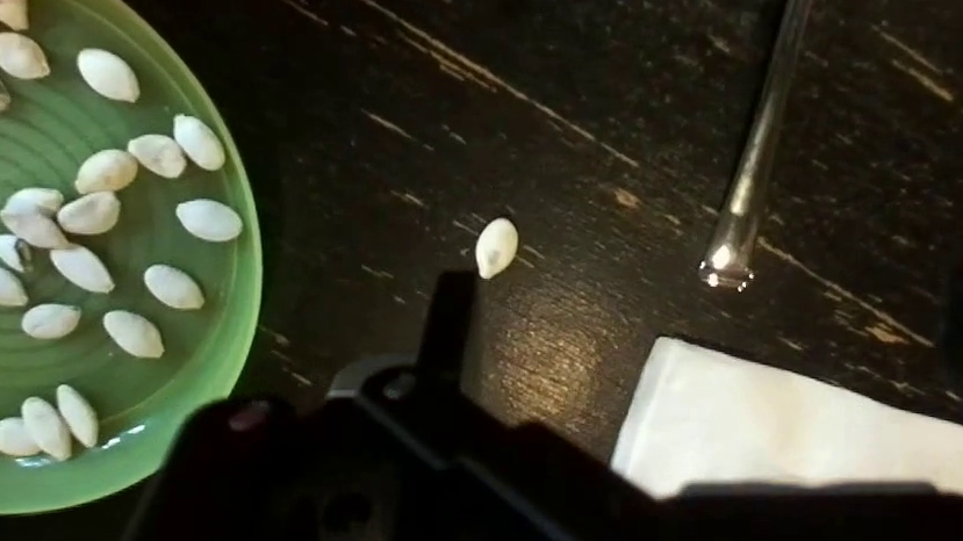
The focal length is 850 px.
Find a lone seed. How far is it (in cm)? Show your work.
Pixel: (498, 247)
Edges: (496, 218), (496, 275)
Size in pixels = 275 − 218 = 57 px
Physical size ≈ 1.8 cm
Depth = focal length × physical size / size in pixels = 850 × 1.8 / 57 = 26.8 cm
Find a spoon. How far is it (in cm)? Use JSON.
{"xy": [789, 36], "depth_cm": 24.8}
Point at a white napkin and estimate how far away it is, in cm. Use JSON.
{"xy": [804, 435], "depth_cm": 28.4}
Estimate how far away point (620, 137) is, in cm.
26.3
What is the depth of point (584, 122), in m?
0.26
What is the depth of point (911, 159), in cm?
26.2
